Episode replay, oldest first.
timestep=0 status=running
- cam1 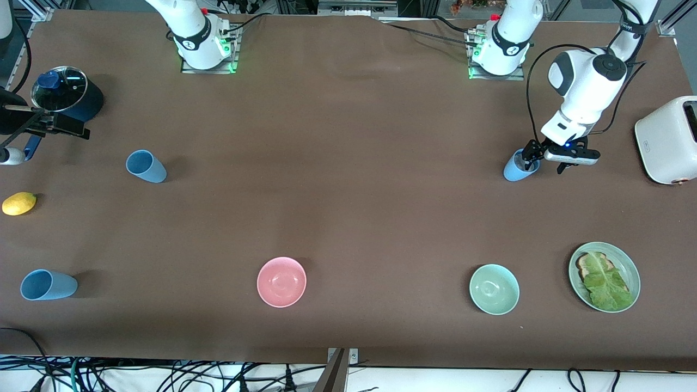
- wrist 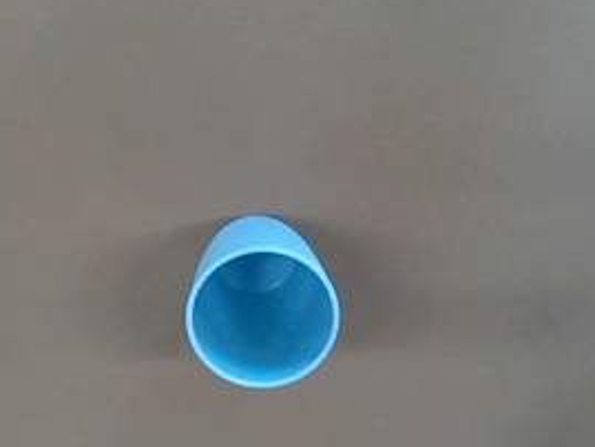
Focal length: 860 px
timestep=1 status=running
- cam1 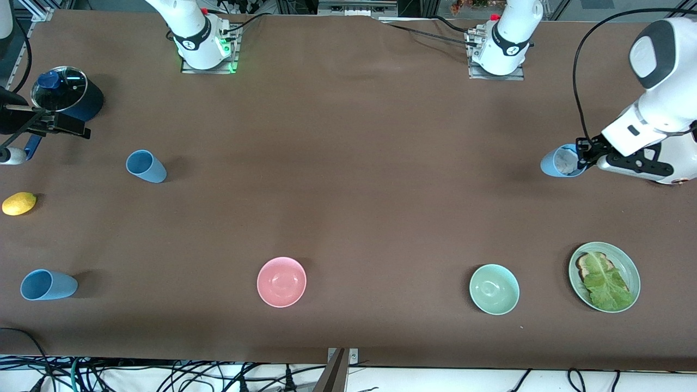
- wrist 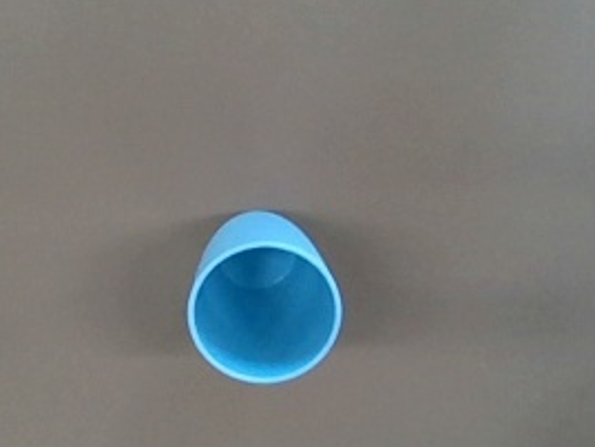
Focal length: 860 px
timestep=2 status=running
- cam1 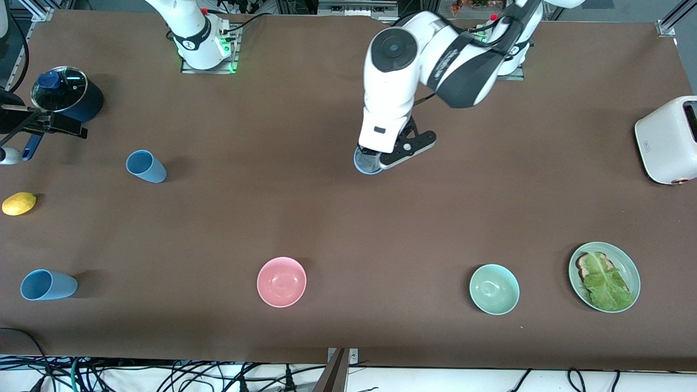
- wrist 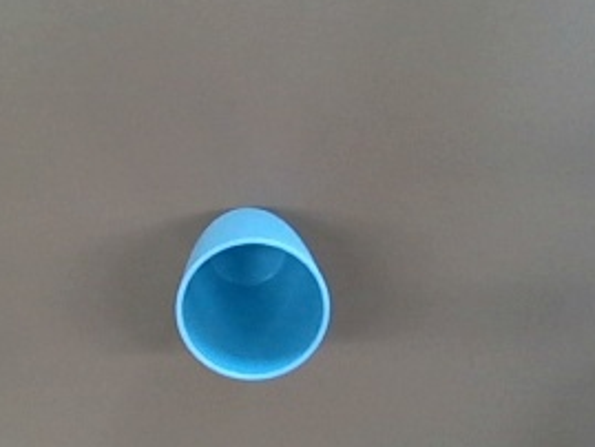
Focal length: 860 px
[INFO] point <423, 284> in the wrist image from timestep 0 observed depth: 55.1 centimeters.
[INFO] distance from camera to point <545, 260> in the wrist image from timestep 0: 55.3 centimeters.
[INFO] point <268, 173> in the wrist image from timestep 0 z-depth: 52.3 centimeters.
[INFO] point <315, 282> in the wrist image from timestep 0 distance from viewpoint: 49.2 centimeters.
